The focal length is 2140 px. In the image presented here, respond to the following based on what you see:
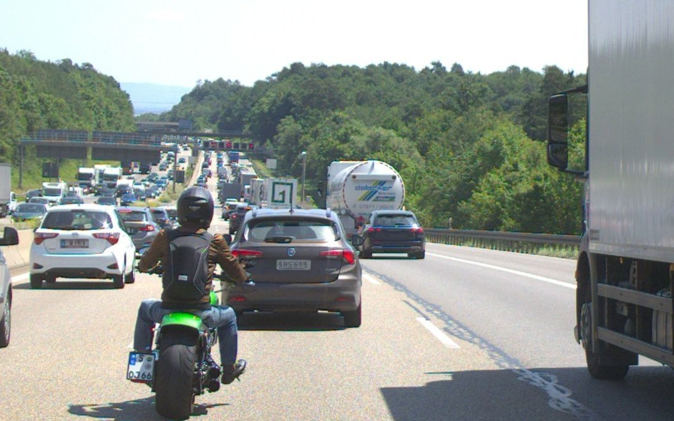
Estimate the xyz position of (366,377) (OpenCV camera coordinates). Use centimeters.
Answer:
(26, 149, 1922)

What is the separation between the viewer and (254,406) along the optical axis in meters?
16.4

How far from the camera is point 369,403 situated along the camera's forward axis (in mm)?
16795

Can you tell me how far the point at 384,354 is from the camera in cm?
2231

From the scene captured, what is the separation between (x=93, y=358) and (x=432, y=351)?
378 centimetres

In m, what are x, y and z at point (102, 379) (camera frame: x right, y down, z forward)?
(-2.06, 1.48, 18.77)

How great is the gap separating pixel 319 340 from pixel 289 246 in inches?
63.3

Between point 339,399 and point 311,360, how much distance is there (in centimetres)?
419

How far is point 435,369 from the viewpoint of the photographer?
2010 centimetres

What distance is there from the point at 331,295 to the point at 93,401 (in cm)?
879

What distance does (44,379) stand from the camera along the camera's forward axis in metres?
18.7

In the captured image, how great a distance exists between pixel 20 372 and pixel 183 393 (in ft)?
17.5

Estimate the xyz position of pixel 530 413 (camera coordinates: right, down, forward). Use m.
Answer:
(1.46, 1.52, 16.10)

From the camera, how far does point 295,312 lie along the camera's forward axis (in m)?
26.2

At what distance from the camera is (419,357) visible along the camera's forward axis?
862 inches

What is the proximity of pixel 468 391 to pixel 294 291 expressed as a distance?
7431 mm

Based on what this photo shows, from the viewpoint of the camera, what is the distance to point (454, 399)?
56.7ft

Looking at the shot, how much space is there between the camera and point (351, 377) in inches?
756
